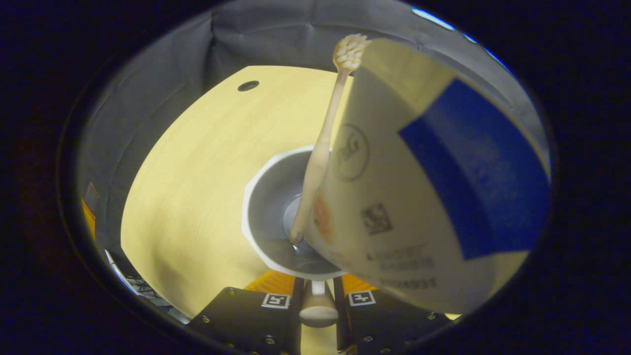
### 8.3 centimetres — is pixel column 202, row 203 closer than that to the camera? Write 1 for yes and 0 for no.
0

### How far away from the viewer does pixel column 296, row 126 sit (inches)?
Roughly 9.5 inches

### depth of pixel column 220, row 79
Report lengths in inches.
Roughly 18.2 inches

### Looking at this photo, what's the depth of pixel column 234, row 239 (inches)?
Roughly 6.7 inches

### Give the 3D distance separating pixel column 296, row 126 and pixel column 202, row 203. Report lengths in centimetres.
Roughly 19.8 centimetres

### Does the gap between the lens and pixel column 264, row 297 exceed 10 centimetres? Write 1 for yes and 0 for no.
0

